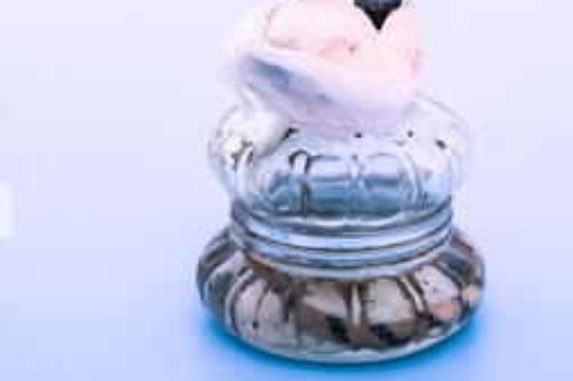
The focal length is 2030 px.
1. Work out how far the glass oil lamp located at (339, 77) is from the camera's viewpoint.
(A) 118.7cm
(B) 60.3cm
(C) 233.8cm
B
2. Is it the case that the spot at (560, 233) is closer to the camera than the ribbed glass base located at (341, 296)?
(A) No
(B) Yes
A
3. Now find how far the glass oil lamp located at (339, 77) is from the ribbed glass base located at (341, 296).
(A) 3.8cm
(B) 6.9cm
B
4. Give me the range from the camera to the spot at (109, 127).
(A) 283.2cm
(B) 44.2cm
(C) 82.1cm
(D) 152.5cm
C
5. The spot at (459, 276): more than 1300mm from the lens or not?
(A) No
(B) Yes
A
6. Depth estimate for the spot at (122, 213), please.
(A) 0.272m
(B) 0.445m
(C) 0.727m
C
